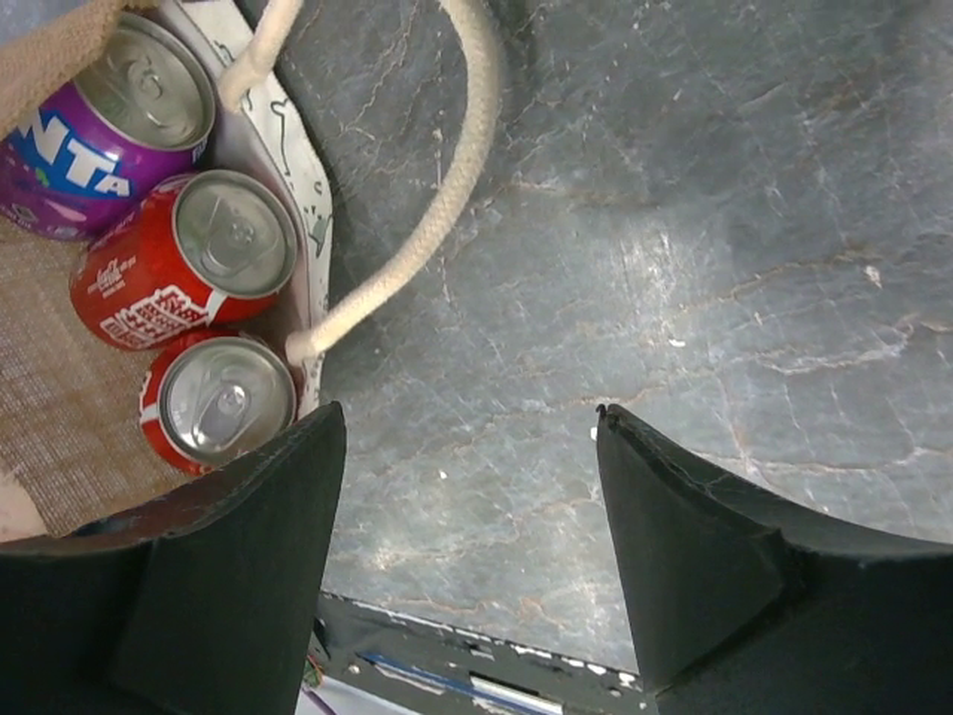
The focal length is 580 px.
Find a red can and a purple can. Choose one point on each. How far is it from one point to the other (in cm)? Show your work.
Red can: pixel (203, 253), depth ≈ 22.5 cm
Purple can: pixel (124, 127), depth ≈ 21.6 cm
Gap across the image ≈ 5.3 cm
Depth gap = 22.5 − 21.6 = 0.9 cm
Straight-line distance = √(gap across the image² + depth gap²) = √(5.3² + 0.9²) = 5.4 cm
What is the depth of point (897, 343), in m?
0.16
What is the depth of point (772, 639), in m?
0.06
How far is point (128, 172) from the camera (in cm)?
22.7
